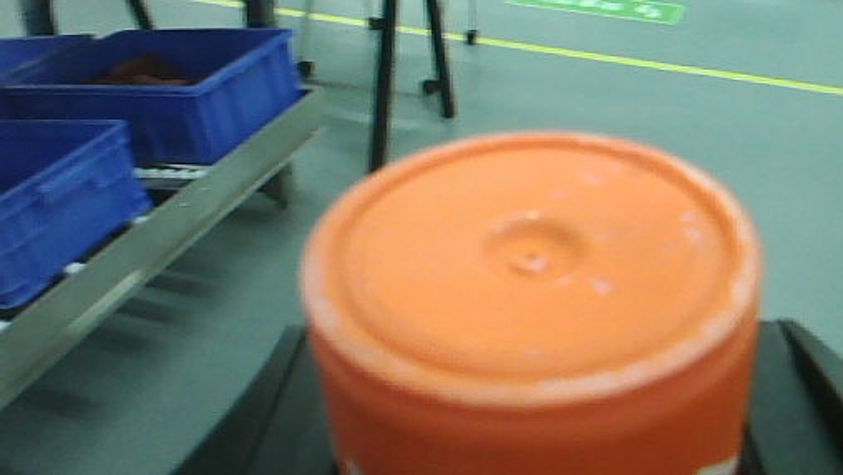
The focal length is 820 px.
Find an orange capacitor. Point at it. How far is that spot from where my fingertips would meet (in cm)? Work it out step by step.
Where the fingertips would meet: at (531, 358), depth ≈ 12.0 cm
Orange capacitor: at (533, 316), depth ≈ 7.3 cm
Forward = object depth − fingertip depth = 7.3 − 12.0 = -4.7 cm
Right of the fingertips ≈ 0.0 cm
Down from the fingertips ≈ -1.5 cm
Distance = √(forward² + right² + down²) = √((-4.7)² + 0.0² + (-1.5)²) = 4.9 cm
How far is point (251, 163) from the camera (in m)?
1.698
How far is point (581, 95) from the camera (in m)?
2.831
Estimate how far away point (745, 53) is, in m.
3.232
